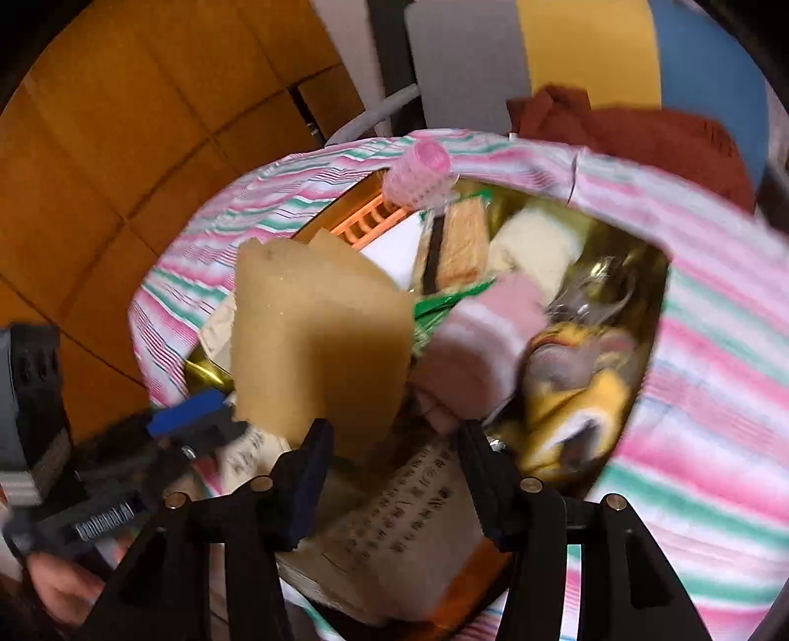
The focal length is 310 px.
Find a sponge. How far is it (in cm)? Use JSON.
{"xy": [316, 346], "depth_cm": 11.5}
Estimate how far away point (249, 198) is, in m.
0.525
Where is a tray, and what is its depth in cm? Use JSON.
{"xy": [641, 273], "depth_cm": 14.4}
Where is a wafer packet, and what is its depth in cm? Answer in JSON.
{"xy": [459, 241], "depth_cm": 18.6}
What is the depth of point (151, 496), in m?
0.082
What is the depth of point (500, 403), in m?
0.130
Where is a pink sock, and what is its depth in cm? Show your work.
Pixel: (483, 335)
Edge pixels: (438, 326), (516, 372)
Apparent span = √((516 - 438)² + (372 - 326)²) = 91 px
Actual span ≈ 4.2 cm
Distance from the camera = focal length · actual span / apparent span = 310 · 4.2 / 91 = 14.3 cm
